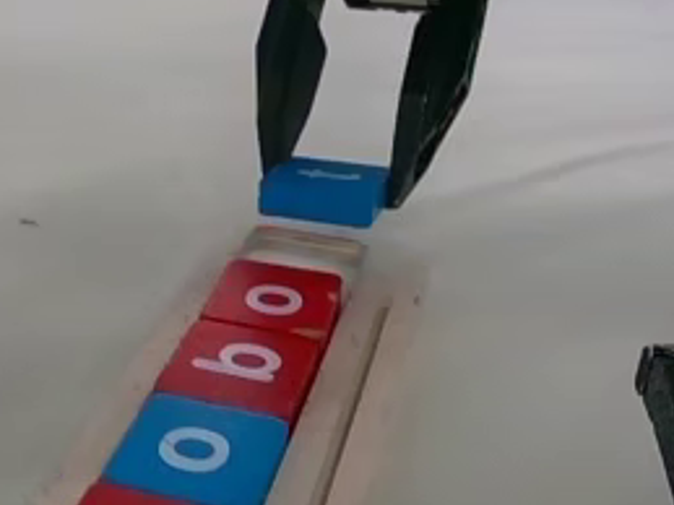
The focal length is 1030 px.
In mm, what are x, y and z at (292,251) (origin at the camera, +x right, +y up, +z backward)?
(-12, 0, -277)

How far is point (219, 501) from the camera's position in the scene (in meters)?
0.18

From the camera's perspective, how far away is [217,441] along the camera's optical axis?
0.20 metres

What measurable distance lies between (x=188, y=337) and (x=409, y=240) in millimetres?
82

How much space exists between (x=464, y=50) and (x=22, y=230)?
13.3 cm

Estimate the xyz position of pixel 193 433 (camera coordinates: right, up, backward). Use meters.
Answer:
(-0.028, -0.035, -0.198)

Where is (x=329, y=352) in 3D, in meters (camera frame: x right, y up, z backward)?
(-0.002, -0.023, -0.238)

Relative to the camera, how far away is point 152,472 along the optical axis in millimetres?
186

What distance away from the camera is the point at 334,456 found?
0.20 m

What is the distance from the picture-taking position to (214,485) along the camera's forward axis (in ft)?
0.61

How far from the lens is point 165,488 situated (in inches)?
7.21

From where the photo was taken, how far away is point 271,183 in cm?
29.2

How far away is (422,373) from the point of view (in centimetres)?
24.6

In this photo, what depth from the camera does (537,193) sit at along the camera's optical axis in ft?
1.04
